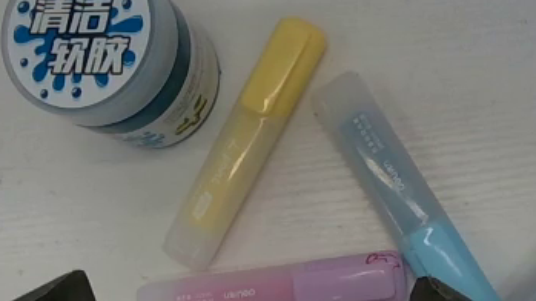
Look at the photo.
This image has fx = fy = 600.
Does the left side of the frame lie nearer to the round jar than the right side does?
yes
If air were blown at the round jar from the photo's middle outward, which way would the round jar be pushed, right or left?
left
